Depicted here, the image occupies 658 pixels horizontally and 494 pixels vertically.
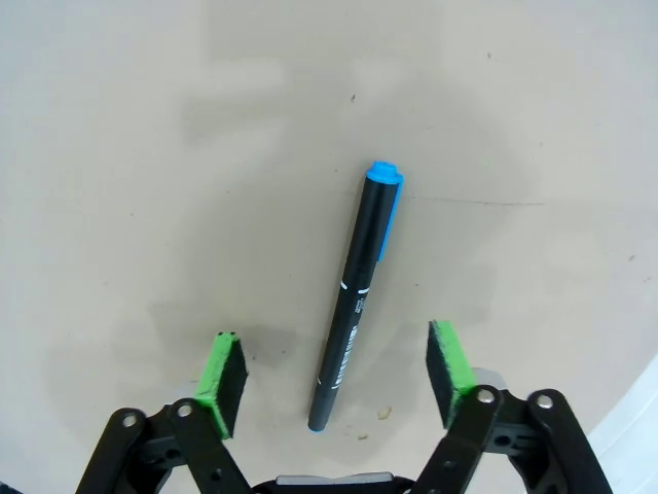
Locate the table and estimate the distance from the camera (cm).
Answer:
(154, 154), 12.3 cm

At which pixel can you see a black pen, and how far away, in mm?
(355, 298), 137 mm

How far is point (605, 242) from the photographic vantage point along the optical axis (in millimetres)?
126

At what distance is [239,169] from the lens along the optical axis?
12.4cm

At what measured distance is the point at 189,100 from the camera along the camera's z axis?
0.380 feet

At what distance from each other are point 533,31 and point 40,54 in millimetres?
193

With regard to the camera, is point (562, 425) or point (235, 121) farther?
point (235, 121)

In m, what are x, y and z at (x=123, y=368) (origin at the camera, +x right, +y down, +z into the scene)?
(-0.099, 0.054, 0.162)

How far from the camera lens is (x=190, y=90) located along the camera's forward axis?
115 mm

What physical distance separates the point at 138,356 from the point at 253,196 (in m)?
0.098

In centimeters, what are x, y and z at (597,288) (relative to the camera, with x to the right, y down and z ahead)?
(12.1, 1.3, 13.4)

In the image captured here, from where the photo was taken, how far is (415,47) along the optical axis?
0.349 ft

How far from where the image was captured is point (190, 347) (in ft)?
0.504

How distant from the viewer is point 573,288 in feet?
0.440

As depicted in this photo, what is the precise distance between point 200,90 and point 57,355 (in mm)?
162

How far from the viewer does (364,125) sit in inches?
4.60

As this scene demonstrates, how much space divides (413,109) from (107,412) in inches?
8.53

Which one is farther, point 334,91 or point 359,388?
point 359,388

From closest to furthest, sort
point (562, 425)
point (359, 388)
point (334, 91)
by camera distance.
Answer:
1. point (562, 425)
2. point (334, 91)
3. point (359, 388)
